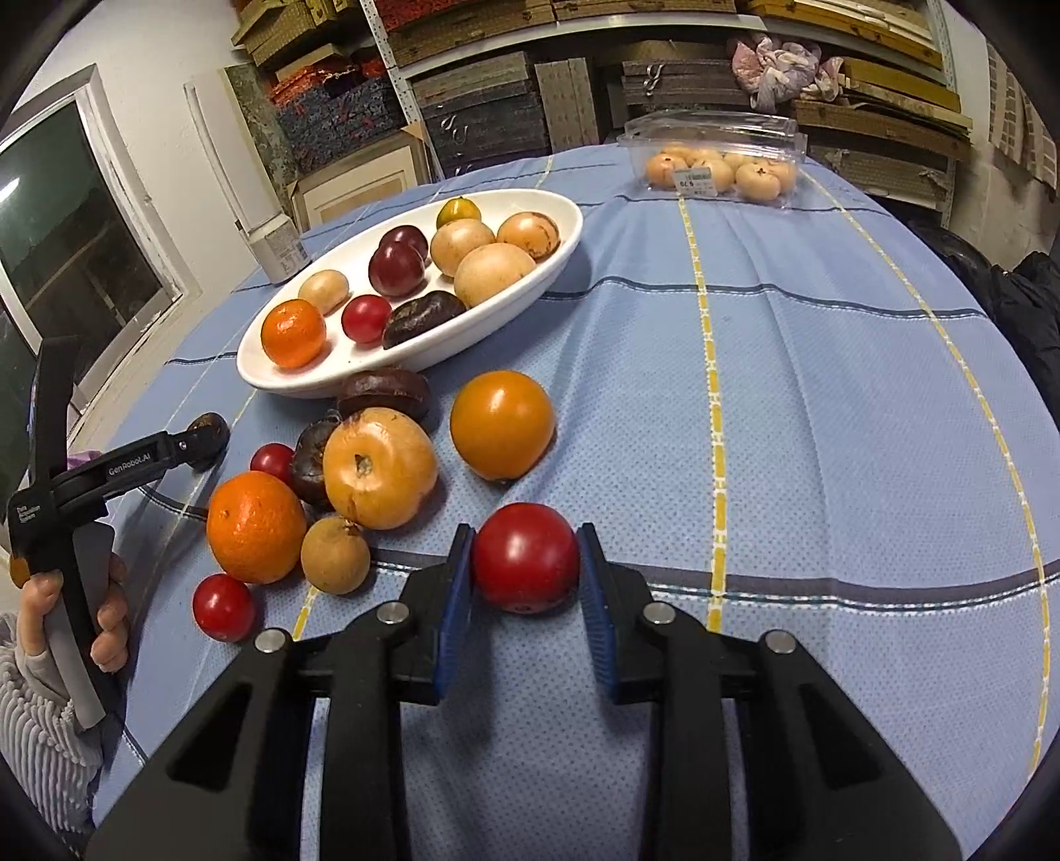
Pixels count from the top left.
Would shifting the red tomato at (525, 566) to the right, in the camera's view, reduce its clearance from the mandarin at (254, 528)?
no

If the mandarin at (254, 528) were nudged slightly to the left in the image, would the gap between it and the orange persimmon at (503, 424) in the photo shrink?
no

